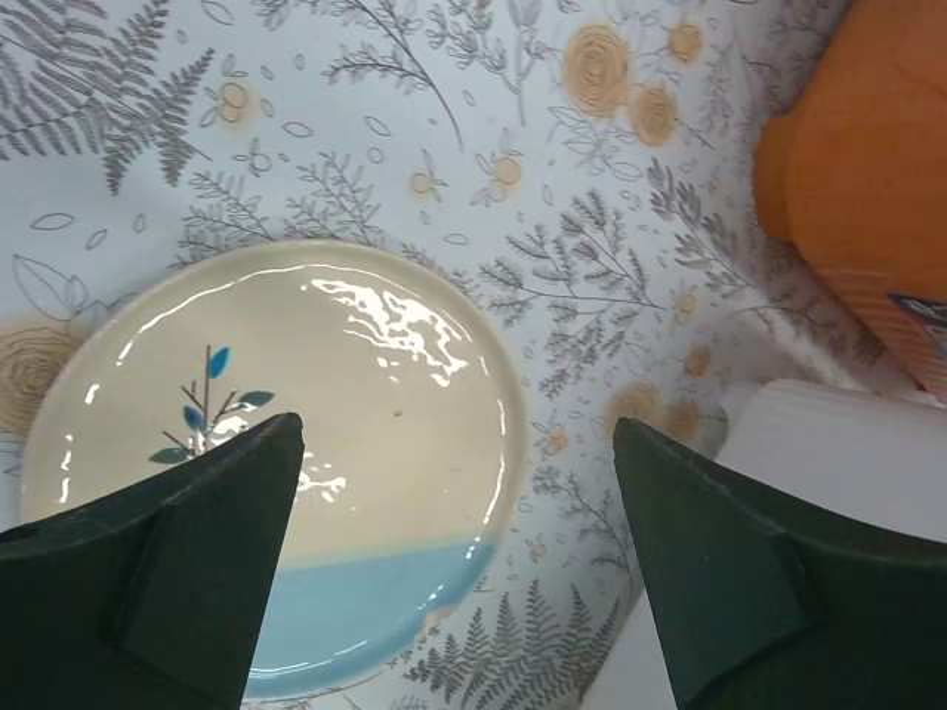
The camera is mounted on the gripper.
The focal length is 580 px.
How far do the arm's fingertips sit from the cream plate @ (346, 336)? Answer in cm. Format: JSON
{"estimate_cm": 11.5}

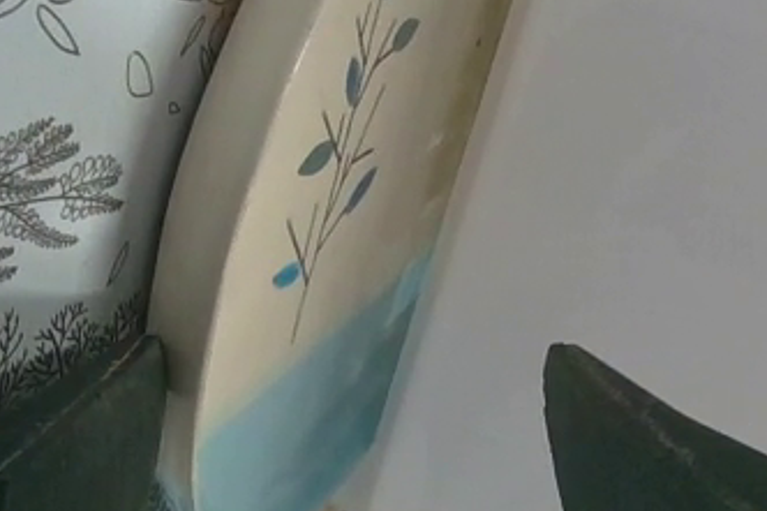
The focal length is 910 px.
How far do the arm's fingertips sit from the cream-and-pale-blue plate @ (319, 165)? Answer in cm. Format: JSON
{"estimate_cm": 5.0}

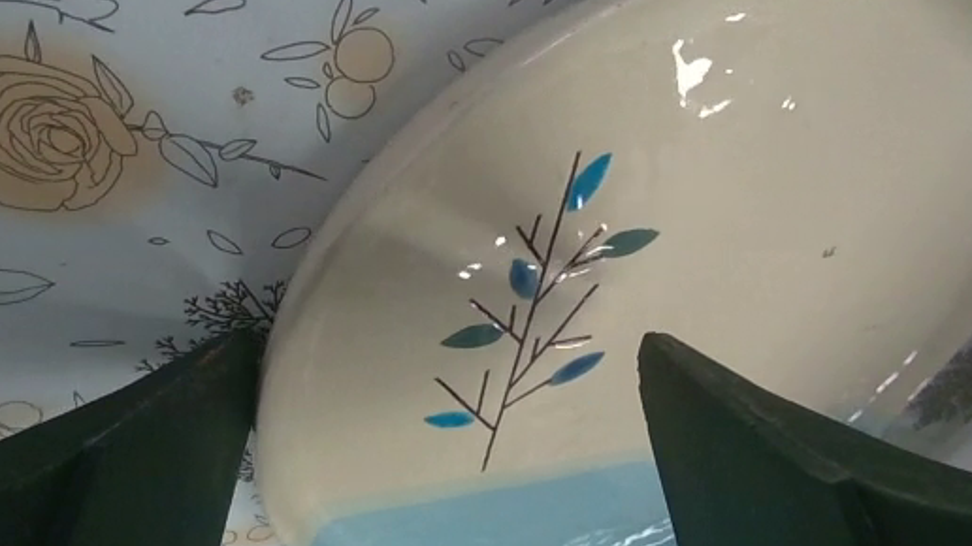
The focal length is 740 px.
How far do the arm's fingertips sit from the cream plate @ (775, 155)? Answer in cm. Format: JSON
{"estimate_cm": 8.0}

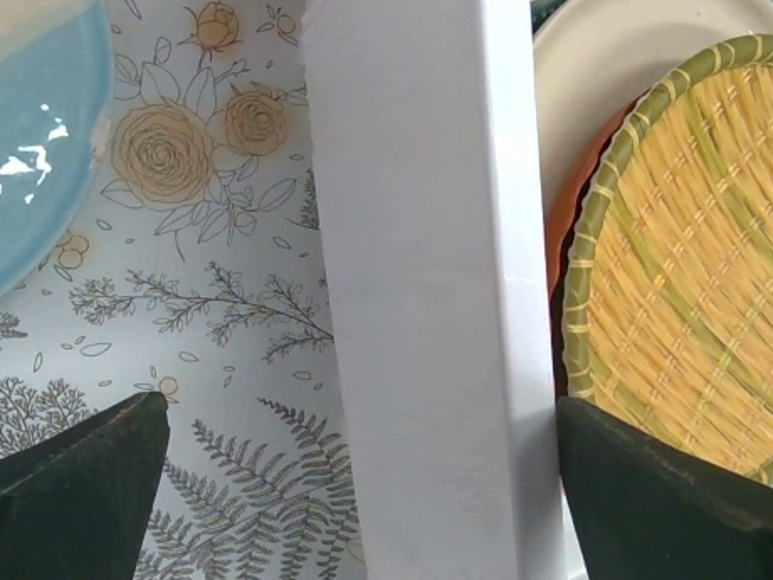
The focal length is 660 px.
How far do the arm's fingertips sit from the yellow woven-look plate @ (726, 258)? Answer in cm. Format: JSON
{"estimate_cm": 18.4}

